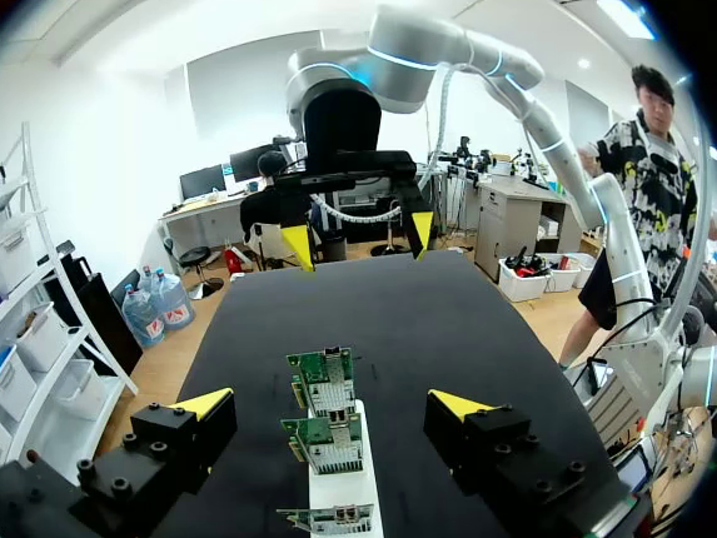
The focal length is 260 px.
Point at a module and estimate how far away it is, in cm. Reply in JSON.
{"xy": [323, 379], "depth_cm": 27.5}
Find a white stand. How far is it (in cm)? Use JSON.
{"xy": [348, 488], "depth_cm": 25.4}
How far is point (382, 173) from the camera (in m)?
0.23
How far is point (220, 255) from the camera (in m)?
3.04
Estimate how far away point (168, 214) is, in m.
2.34
